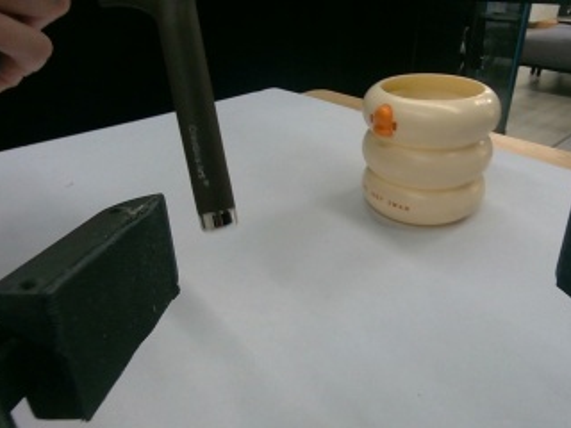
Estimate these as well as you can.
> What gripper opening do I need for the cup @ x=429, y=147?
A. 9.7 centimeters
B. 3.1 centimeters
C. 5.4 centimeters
A
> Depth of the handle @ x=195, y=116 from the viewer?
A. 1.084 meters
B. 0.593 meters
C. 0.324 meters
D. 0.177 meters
D
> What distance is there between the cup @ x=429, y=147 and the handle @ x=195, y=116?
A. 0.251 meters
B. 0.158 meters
B
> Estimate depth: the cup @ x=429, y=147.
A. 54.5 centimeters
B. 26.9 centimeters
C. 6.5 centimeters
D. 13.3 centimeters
B
